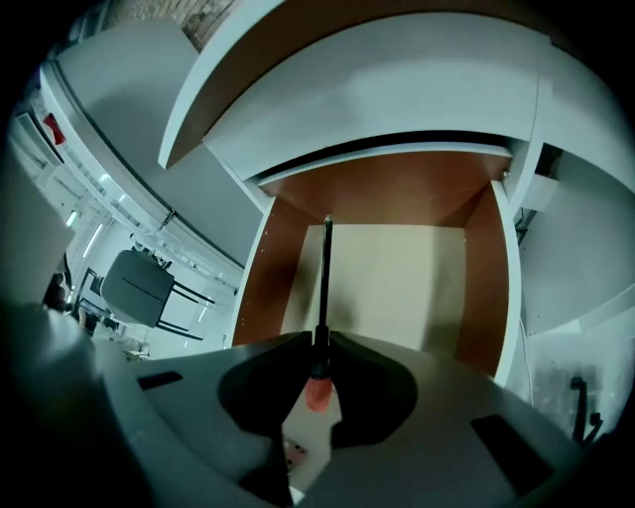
Which lies at a shorter distance from the camera: the spot at pixel (370, 154) or the spot at pixel (215, 343)? Answer in a sentence.
In this photo, of the spot at pixel (370, 154) and the spot at pixel (215, 343), the one closer to the camera is the spot at pixel (370, 154).
Distance of the spot at pixel (212, 204) relative to the spot at pixel (287, 150), in millimeters? Answer in a sentence.
The distance separating the spot at pixel (287, 150) and the spot at pixel (212, 204) is roughly 484 mm.
is the spot at pixel (287, 150) further away than 70 mm from cam
Reply YES or NO.
YES.
When you look at this photo, can you tell me which of the two, the spot at pixel (342, 226) or the spot at pixel (361, 203), is positioned farther away from the camera that took it? Answer in a sentence.
Of the pair the spot at pixel (342, 226) and the spot at pixel (361, 203), the one farther out is the spot at pixel (342, 226).
the depth at the spot at pixel (212, 204), in millimeters? Answer in a sentence.
In camera coordinates, the spot at pixel (212, 204) has a depth of 456 mm.
Determine whether the spot at pixel (332, 132) is positioned at a distance of less than 200 mm from the camera. Reply YES or NO.
YES.
